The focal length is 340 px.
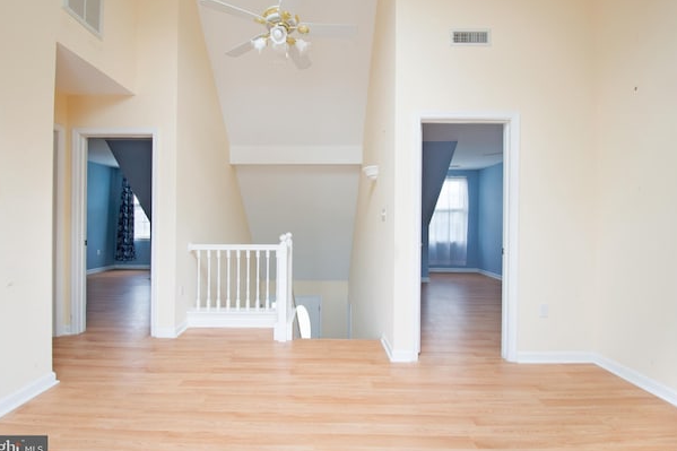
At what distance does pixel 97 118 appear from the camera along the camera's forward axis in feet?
11.4

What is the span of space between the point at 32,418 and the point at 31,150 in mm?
1735

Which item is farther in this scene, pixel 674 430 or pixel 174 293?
pixel 174 293

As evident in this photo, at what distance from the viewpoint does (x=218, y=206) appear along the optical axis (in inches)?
184

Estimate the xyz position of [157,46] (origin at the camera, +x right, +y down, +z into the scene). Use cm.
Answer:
(-186, -183, 339)

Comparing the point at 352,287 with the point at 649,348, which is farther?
the point at 352,287

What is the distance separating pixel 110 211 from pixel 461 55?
9.35 meters

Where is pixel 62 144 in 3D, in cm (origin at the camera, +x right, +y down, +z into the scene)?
(-287, -85, 344)

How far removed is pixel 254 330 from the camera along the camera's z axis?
374 centimetres

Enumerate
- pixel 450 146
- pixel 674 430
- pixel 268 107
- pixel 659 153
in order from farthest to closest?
pixel 450 146
pixel 268 107
pixel 659 153
pixel 674 430

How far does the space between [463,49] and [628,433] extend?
3.01 m

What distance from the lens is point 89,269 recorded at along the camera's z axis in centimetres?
808

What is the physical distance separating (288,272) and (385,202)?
4.21ft

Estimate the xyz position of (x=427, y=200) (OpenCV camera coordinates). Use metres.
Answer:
(1.72, -0.48, 6.54)

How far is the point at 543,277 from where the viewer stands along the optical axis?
3.04m

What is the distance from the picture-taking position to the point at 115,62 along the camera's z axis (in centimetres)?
307

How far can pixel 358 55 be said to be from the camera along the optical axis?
426 cm

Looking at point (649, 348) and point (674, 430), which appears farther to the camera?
point (649, 348)

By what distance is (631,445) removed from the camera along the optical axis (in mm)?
1958

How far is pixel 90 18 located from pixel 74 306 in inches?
111

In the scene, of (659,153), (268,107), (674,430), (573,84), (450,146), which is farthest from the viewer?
(450,146)

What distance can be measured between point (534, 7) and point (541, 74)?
0.59 m

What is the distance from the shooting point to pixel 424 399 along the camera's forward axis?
7.79 feet
